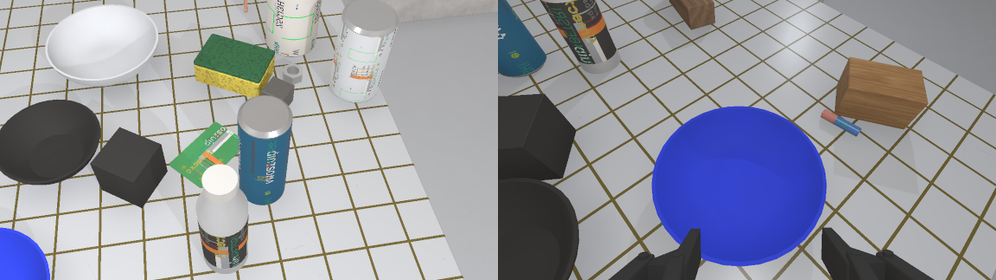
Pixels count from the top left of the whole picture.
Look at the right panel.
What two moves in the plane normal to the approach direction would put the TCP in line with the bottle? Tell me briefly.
Just 0.180 m left and 0.162 m up.

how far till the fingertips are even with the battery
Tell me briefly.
0.132 m ahead.

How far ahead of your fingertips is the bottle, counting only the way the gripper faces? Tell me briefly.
0.140 m or so.

